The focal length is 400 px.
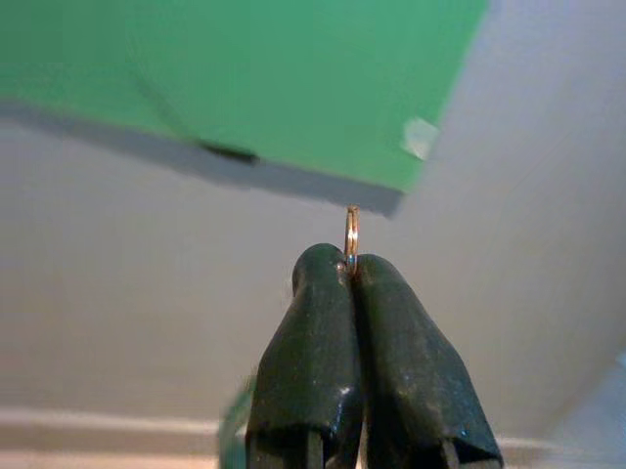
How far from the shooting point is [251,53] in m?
0.443

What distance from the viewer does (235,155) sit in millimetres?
507

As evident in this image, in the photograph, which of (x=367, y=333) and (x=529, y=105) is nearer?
(x=367, y=333)

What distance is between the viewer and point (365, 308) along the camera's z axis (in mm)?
72

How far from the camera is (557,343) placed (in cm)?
81.0

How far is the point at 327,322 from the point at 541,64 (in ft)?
1.848

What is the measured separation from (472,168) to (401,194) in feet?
0.354

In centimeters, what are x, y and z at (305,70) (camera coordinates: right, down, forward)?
(-1.1, -18.7, 45.8)

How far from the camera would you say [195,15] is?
417mm

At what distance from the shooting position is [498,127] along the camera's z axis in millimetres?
537

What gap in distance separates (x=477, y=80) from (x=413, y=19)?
0.392 feet

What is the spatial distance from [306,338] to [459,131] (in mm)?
529

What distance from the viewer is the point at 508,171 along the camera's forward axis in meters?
0.579

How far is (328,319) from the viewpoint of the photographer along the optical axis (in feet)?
0.217

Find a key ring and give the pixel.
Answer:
(352, 235)

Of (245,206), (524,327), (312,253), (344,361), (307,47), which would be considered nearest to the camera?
(344,361)

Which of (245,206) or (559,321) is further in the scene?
(559,321)

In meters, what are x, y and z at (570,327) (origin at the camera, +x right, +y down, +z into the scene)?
(0.513, 0.190, 0.794)
